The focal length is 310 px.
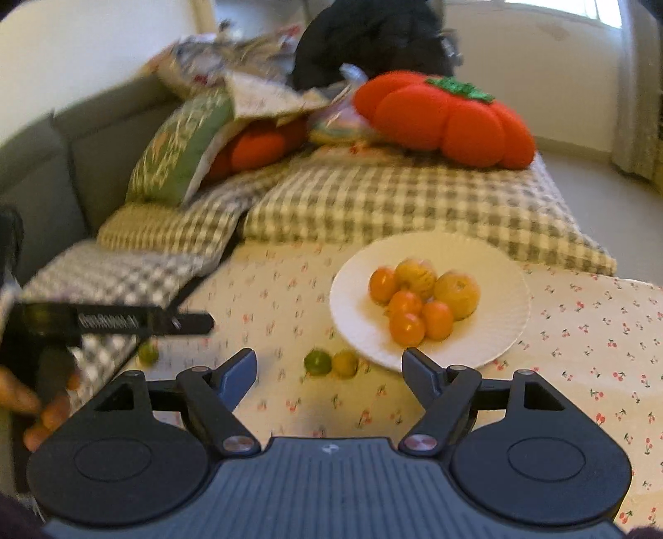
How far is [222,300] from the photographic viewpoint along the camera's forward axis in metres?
0.427

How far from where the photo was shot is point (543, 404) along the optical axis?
6.8cm

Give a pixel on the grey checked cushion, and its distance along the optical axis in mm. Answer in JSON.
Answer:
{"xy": [116, 273], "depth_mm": 429}

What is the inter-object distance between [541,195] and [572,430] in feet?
1.498

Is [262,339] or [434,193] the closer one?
[262,339]

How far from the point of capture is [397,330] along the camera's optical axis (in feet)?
0.912

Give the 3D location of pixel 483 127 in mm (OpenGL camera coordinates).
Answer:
(250, 250, -406)

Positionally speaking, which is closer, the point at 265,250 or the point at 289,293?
the point at 289,293

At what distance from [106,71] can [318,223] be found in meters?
1.190

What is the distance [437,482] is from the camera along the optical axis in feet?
0.146

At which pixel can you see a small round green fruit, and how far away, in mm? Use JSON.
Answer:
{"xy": [318, 361], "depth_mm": 295}

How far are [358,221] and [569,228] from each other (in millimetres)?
319

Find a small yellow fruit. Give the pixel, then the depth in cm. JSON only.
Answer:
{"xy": [344, 363], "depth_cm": 28.7}

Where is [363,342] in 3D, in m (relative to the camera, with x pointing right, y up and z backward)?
(0.031, -0.055, -0.277)

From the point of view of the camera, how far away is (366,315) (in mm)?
320

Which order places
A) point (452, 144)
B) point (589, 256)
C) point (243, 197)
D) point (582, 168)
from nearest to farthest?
point (589, 256), point (452, 144), point (243, 197), point (582, 168)

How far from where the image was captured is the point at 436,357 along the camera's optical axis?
259mm

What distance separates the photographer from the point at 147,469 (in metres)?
0.043

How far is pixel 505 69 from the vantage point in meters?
1.471

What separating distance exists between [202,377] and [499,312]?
11.30 inches

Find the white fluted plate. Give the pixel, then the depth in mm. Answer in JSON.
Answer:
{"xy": [489, 265], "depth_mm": 325}
